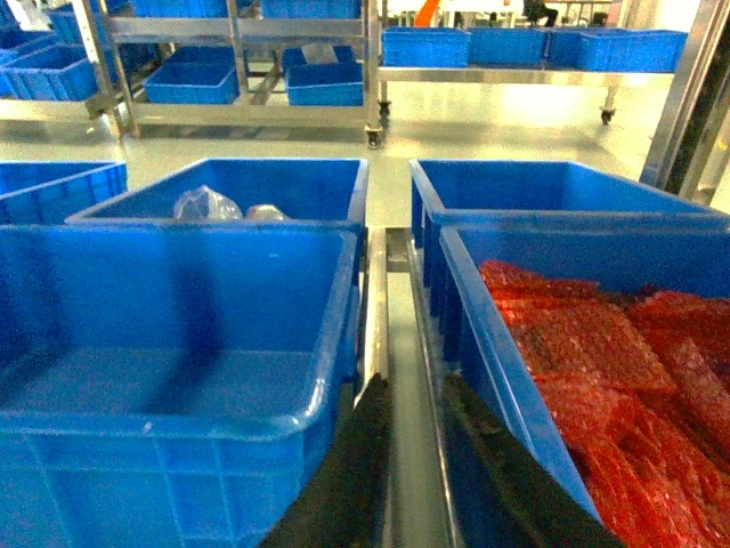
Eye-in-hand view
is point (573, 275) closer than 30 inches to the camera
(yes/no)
Yes
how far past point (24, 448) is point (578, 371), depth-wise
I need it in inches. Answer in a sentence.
My estimate is 6.4 inches.
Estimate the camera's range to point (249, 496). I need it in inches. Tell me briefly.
Depth: 9.2 inches.
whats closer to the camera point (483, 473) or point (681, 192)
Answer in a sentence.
Point (483, 473) is the nearer one.
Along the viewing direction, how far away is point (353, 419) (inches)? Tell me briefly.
About 3.4 inches.
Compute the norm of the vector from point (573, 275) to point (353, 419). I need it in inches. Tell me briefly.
Around 20.0 inches.
